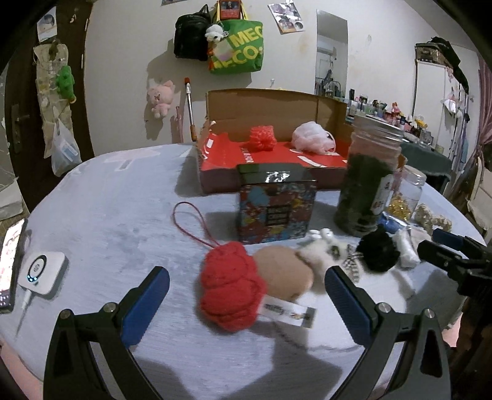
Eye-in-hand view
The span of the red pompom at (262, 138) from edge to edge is 54mm.
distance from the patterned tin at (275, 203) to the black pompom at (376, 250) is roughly 104mm
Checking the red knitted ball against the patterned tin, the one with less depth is the red knitted ball.
